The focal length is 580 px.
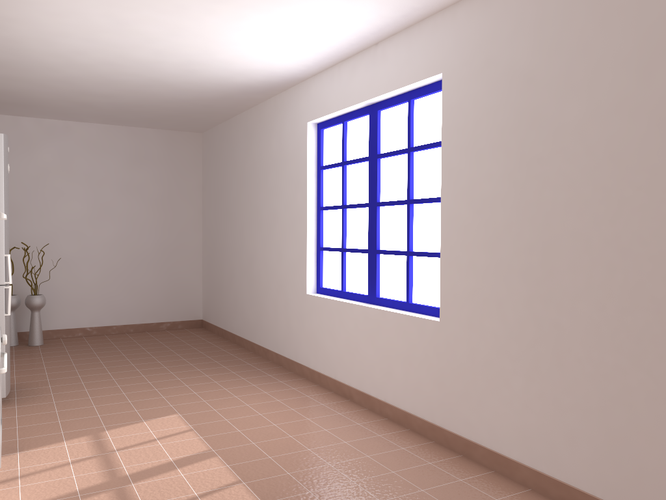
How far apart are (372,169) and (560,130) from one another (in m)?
1.69

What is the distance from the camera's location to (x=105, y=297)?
689 cm

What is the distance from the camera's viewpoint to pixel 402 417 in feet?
12.0

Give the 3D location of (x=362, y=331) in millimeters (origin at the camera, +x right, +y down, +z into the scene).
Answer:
(210, 573, 4084)

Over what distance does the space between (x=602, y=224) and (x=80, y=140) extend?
19.7 ft

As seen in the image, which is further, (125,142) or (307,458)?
(125,142)

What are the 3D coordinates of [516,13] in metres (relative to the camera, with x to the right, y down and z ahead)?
(0.90, -1.16, 2.83)

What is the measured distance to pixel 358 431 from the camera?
11.7 ft

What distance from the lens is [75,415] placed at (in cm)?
384

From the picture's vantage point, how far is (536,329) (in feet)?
8.97

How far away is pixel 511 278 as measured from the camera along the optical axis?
113 inches

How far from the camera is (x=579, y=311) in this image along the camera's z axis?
99.6 inches

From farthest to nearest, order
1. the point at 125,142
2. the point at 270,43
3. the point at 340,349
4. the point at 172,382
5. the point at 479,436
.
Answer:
the point at 125,142, the point at 172,382, the point at 340,349, the point at 270,43, the point at 479,436

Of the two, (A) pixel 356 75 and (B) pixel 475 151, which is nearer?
(B) pixel 475 151

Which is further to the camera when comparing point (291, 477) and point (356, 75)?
point (356, 75)

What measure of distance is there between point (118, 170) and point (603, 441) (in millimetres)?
6083

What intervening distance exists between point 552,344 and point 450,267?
78cm

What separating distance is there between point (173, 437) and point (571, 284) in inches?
94.1

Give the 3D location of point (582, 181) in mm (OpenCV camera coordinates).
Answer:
(1086, -299, 2511)

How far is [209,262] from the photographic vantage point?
23.5 feet

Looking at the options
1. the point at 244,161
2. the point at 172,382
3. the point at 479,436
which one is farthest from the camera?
the point at 244,161

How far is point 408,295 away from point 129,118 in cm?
428

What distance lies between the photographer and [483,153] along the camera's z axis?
9.94ft
